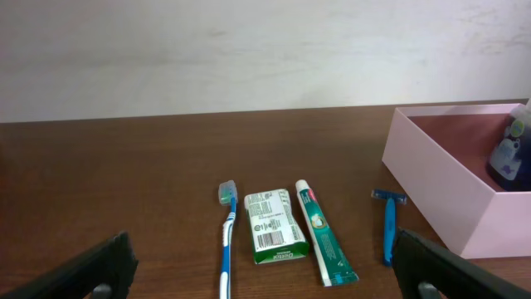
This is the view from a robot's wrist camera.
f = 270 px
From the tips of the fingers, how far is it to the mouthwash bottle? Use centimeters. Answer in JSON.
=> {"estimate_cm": 42.6}
